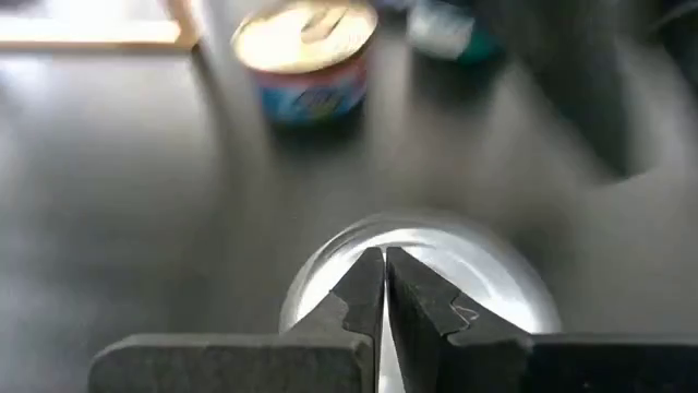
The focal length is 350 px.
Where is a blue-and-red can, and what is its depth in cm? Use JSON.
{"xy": [301, 42], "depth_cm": 21.7}
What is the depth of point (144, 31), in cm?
31.3
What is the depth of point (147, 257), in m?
0.176
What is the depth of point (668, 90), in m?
0.237
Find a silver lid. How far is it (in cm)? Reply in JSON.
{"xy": [471, 258], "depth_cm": 16.1}
